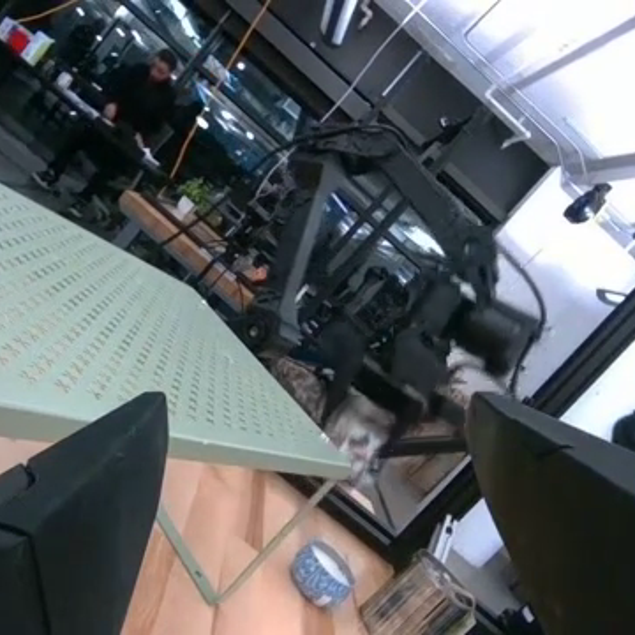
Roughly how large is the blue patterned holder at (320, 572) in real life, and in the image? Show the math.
Physical span ≈ 6.7 cm
Edge pixels: (299, 552), (345, 598)
Apparent span = sqrt((345 - 299)^2 + (598 - 552)^2) = 65 px
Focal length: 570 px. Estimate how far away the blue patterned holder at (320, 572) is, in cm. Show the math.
Depth = focal length * physical span / apparent span = 570 * 6.7 / 65 = 58.8 cm
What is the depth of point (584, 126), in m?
3.838
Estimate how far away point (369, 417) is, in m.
0.658
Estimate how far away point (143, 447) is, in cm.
9.1
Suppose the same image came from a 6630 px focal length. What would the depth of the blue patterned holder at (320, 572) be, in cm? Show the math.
Depth = focal length * physical span / apparent span = 6630 * 6.7 / 65 = 683.4 cm
